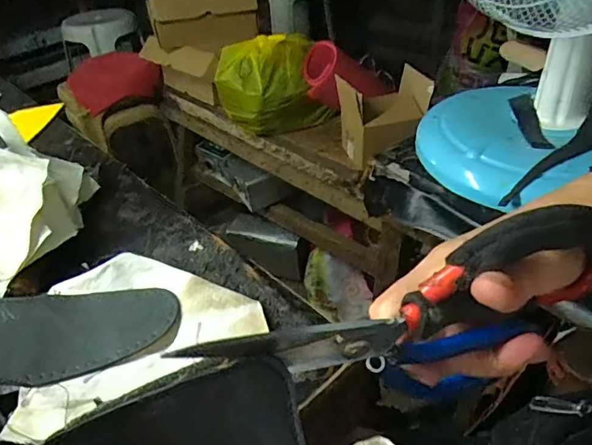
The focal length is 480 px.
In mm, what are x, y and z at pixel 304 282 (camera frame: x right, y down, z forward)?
(24, 165, 1312)

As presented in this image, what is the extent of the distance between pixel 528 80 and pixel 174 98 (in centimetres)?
104.4

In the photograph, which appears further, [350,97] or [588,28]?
[350,97]

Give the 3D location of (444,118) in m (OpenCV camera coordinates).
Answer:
(0.203, -0.142, 0.651)

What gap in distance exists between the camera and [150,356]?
1.082 feet

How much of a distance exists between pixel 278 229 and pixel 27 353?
1.039 m

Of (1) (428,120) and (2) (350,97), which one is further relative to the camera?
(2) (350,97)

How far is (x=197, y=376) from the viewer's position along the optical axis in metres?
0.172

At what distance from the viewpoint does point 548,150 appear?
0.575 metres

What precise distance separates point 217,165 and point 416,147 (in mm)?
890

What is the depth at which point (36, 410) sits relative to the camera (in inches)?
11.68

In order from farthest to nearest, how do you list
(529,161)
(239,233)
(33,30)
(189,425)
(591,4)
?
(33,30) > (239,233) > (529,161) > (591,4) > (189,425)

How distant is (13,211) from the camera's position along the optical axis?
1.291 ft

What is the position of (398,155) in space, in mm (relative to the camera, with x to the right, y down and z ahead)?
(147, -96, 683)

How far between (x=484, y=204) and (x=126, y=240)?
0.407 m

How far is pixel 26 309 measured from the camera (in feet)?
1.190

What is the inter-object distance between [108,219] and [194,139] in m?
1.055

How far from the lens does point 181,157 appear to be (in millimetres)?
1582

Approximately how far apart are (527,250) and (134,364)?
26.0 cm

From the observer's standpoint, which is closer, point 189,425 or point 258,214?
point 189,425

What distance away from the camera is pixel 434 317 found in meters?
0.185

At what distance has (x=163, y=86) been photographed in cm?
148.2

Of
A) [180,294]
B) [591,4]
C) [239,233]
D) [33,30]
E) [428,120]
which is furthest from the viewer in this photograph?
[33,30]
